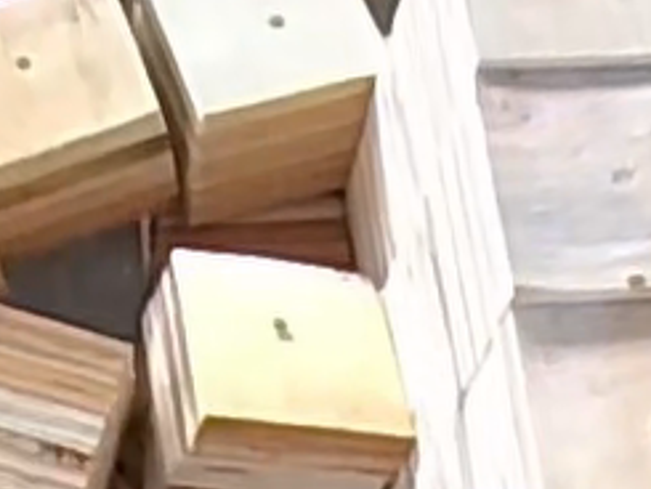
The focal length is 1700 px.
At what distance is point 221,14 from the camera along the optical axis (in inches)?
30.12

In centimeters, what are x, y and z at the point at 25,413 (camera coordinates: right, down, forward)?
(-11.6, 6.5, 65.1)

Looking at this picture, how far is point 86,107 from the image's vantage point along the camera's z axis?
2.442 ft

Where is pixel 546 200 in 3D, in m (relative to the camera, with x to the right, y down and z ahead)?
(0.073, -0.015, 0.584)

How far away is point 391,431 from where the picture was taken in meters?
0.688

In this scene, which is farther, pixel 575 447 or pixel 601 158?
pixel 601 158

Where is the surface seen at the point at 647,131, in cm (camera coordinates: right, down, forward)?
(11.1, -3.9, 60.8)

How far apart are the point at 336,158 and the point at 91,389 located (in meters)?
0.207

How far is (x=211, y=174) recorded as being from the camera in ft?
2.557

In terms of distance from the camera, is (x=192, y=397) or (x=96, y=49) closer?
(x=192, y=397)

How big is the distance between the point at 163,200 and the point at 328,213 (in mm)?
90

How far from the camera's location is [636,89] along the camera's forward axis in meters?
0.618

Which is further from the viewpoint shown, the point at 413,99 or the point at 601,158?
the point at 413,99

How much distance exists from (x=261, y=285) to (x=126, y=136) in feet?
0.302

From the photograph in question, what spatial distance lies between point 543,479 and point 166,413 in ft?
0.665

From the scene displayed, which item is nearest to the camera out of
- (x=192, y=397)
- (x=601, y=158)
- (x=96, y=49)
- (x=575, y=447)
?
(x=575, y=447)

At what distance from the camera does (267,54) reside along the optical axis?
2.506 ft

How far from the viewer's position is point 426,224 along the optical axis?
26.42 inches

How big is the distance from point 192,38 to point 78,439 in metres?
0.201

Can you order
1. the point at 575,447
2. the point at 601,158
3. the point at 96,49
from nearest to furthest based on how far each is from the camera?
the point at 575,447 → the point at 601,158 → the point at 96,49

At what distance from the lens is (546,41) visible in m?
0.614

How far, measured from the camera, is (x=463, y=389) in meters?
0.624
